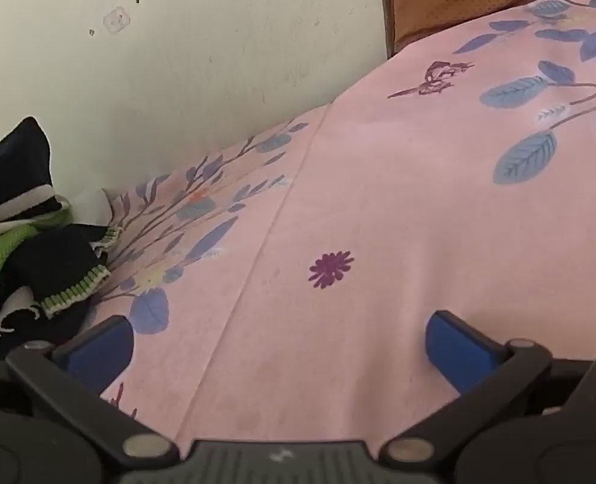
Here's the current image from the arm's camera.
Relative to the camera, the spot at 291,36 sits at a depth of 43.2 cm.
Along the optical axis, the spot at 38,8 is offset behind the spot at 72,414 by 36.5 cm.
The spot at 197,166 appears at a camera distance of 51.9 cm.
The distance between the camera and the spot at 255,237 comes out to 30.0 cm.
